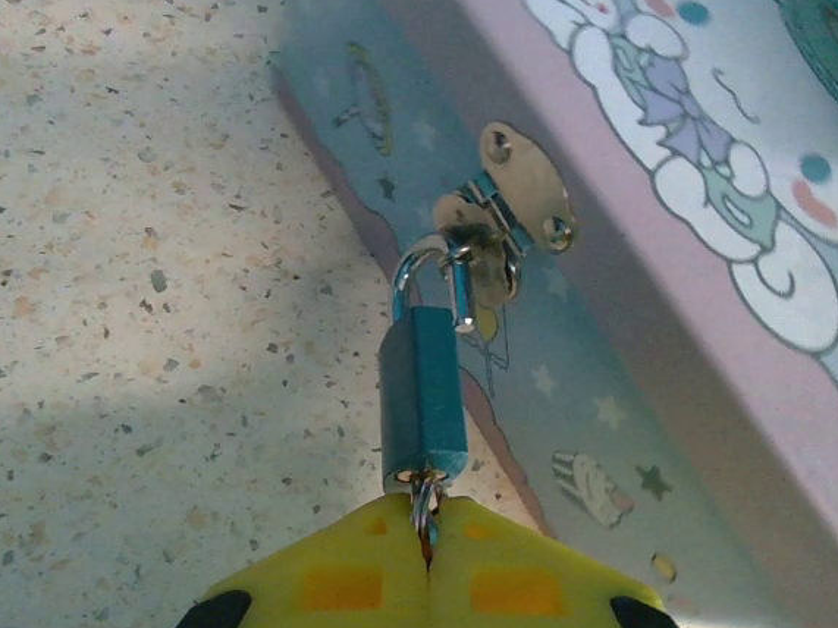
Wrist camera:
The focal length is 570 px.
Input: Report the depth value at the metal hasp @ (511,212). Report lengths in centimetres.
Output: 9.3 cm
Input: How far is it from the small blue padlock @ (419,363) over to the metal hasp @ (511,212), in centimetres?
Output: 2.9 cm
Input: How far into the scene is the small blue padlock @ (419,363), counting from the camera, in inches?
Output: 3.5 in
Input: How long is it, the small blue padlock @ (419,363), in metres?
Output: 0.042 m
